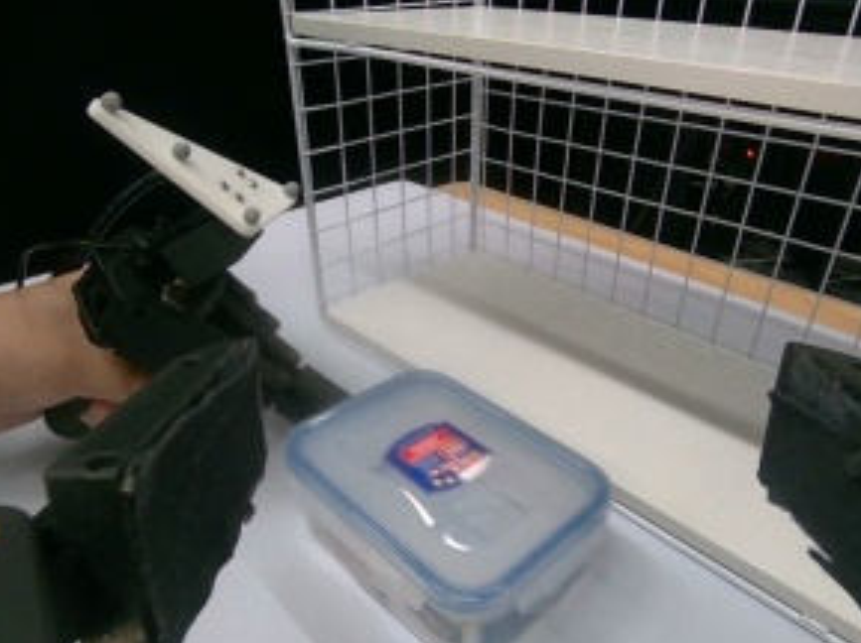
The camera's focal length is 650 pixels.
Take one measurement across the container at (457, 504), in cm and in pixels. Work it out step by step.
Actual size ≈ 12.2 cm
Opposite edges: (345, 402), (555, 596)
Size in pixels = √((555 − 345)² + (596 − 402)²) = 286 px
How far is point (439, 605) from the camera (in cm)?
21.3
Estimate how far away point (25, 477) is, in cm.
33.0
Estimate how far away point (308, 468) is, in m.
0.263
